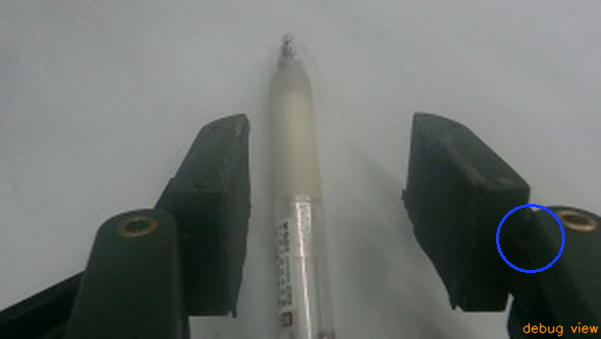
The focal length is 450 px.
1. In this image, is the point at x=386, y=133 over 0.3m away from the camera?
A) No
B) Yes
A
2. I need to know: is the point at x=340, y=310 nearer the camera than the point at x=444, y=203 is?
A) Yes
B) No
B
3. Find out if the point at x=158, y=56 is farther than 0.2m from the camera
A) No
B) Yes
A
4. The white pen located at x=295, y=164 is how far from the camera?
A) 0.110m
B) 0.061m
A
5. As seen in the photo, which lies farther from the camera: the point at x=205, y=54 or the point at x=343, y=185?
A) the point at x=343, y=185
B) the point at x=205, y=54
B
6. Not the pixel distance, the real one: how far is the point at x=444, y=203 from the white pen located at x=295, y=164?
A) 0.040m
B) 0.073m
A
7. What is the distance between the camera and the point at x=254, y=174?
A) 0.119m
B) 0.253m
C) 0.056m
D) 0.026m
A
